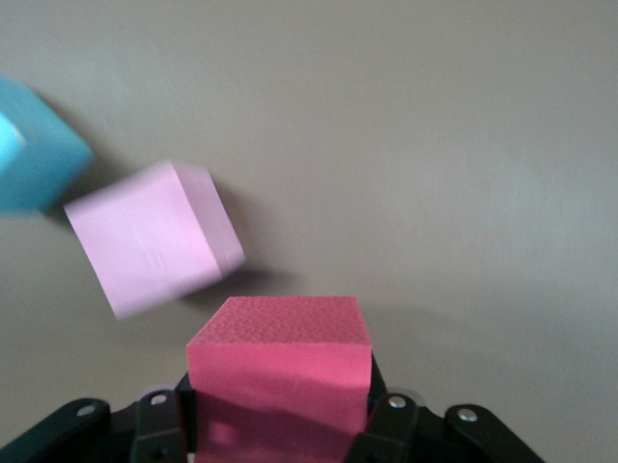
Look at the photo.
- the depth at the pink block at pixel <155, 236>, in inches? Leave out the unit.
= 7.5
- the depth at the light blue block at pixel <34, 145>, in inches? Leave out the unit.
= 7.8
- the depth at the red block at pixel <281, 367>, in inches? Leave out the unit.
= 4.5
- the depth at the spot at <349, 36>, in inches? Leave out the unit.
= 9.2
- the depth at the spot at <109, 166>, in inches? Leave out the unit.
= 9.6
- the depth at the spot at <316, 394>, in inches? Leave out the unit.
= 4.6
